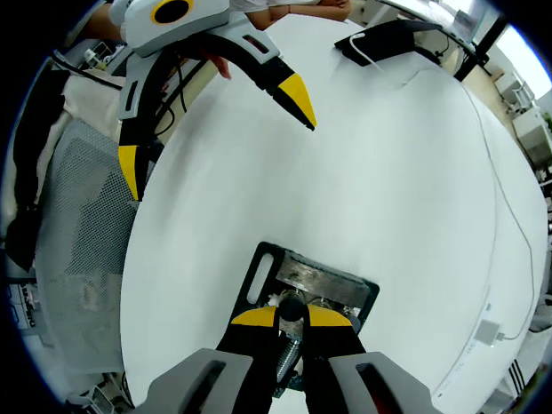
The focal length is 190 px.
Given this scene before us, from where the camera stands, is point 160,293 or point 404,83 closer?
point 160,293

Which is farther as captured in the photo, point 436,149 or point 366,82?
point 366,82

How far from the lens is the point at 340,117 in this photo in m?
0.207

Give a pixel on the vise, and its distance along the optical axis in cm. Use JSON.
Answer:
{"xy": [265, 272], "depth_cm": 18.2}

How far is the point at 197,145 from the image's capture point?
0.219 meters

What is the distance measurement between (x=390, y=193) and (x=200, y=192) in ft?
0.714

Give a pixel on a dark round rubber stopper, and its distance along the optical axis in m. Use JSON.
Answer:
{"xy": [291, 306], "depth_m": 0.115}

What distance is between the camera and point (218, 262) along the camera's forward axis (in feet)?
0.623

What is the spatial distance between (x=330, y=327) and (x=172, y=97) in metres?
1.618

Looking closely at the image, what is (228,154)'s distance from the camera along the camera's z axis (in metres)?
0.211

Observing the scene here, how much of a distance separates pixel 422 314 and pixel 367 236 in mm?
136

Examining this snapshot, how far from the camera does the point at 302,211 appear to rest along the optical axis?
191mm

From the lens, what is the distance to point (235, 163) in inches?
8.20

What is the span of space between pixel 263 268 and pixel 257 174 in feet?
0.327

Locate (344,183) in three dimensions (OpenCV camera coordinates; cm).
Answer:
(7.3, -2.6, 19.2)

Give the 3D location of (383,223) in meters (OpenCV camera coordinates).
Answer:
(0.116, 0.017, 0.180)

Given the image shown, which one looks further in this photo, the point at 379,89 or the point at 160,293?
the point at 379,89

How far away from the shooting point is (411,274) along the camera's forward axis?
165 millimetres

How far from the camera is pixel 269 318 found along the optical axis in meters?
0.083
